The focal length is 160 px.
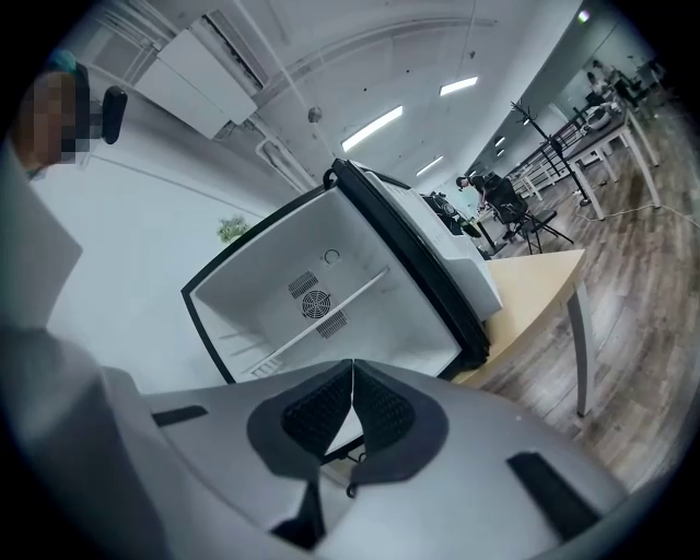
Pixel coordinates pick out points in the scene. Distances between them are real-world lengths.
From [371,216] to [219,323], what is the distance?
1.262 ft

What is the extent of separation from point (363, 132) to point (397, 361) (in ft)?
9.905

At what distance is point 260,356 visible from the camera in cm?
35.9

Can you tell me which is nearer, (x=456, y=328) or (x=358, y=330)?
(x=456, y=328)

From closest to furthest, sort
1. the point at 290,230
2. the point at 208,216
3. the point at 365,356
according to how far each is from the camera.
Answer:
the point at 290,230, the point at 365,356, the point at 208,216

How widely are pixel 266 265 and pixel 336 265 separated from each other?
0.673ft

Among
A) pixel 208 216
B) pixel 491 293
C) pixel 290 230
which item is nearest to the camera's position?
pixel 491 293

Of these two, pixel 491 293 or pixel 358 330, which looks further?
pixel 358 330

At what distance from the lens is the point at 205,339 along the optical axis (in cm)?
25.0

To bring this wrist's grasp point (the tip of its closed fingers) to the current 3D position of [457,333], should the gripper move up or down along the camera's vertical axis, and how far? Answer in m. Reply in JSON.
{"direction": "down", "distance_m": 0.048}

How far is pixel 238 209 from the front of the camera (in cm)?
121.1

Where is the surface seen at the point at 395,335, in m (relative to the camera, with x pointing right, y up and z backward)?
(0.133, -0.170, -0.481)

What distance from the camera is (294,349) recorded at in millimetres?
460

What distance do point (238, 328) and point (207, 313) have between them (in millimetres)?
92

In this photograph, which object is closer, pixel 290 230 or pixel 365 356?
pixel 290 230

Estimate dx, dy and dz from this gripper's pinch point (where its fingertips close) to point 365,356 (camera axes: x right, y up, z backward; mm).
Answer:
(49, -175, -360)

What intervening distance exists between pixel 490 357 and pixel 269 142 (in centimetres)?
246.6

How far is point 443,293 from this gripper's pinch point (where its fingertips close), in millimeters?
232

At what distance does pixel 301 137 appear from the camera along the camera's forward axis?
2.313 metres

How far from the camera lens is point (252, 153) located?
1.977m

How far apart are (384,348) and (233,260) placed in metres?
0.454

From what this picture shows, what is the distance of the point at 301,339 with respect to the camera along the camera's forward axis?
0.468m

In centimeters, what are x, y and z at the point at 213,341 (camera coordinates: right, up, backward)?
(-26.9, -12.1, -25.5)

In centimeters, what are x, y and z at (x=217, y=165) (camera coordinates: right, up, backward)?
(-150.1, 127.4, -130.6)

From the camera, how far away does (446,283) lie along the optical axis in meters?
0.259

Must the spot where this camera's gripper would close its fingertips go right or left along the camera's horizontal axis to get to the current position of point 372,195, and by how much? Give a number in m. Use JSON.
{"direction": "right", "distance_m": 0.043}

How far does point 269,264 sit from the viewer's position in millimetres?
393
